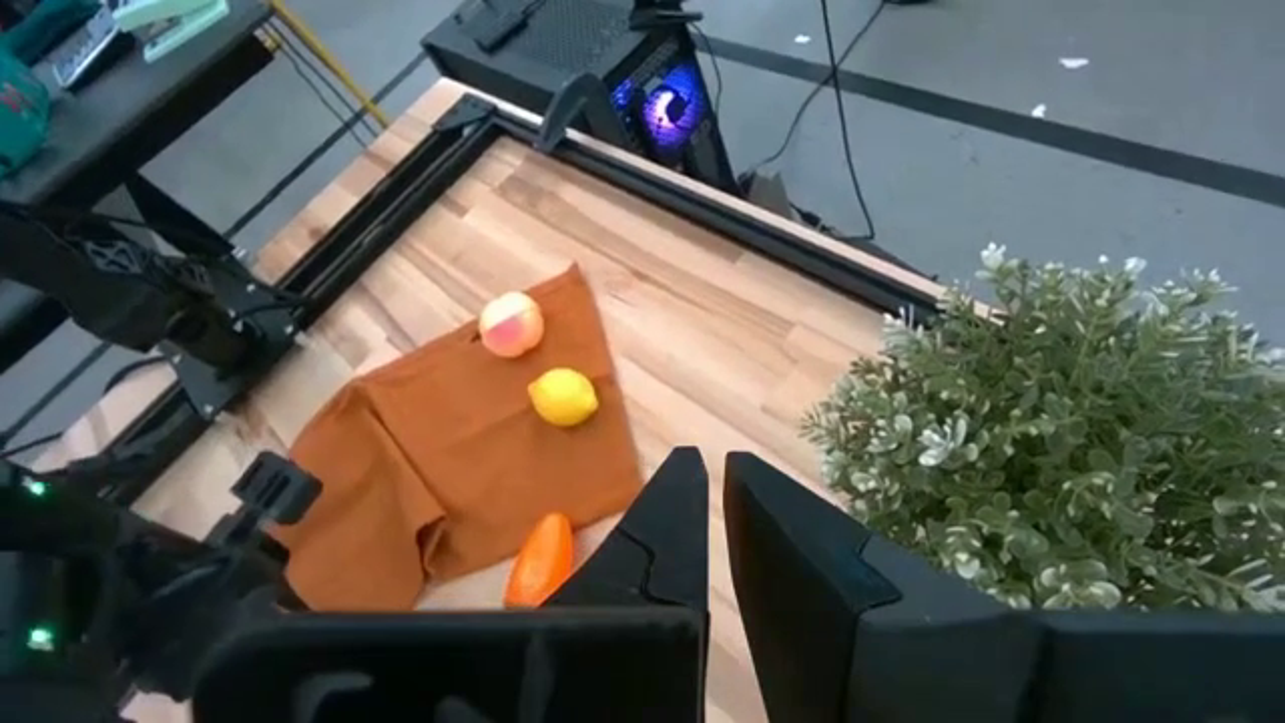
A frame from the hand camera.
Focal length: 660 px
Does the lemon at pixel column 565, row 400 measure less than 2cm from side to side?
No
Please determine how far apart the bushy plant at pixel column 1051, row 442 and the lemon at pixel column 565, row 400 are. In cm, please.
Around 33.1cm, point to point.
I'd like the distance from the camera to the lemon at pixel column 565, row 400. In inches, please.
Looks like 19.0in.
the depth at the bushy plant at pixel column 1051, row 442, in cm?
Its depth is about 20.7cm.
